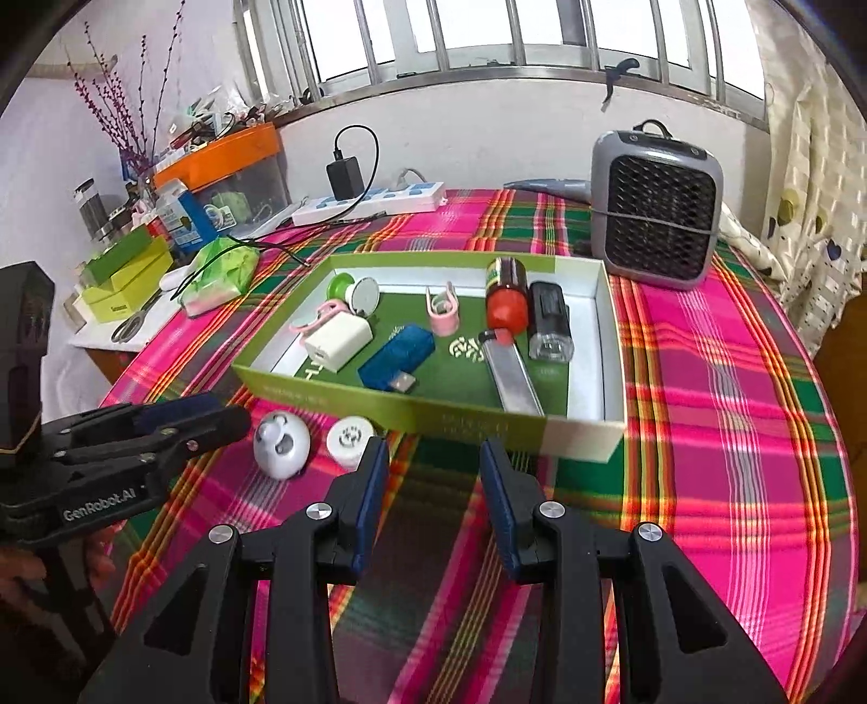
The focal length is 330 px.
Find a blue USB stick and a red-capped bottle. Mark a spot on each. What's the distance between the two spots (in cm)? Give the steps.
Blue USB stick: at (398, 358), depth ≈ 20.6 cm
Red-capped bottle: at (506, 295), depth ≈ 21.2 cm
Gap across the image ≈ 8.1 cm
Depth gap = 21.2 − 20.6 = 0.6 cm
Straight-line distance = √(gap across the image² + depth gap²) = √(8.1² + 0.6²) = 8.1 cm
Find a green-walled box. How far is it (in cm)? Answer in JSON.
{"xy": [400, 406], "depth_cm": 16.3}
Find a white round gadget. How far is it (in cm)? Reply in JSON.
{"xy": [281, 436], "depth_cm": 17.0}
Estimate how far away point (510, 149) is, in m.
0.514
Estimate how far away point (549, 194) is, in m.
0.431
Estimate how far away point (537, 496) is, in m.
0.085
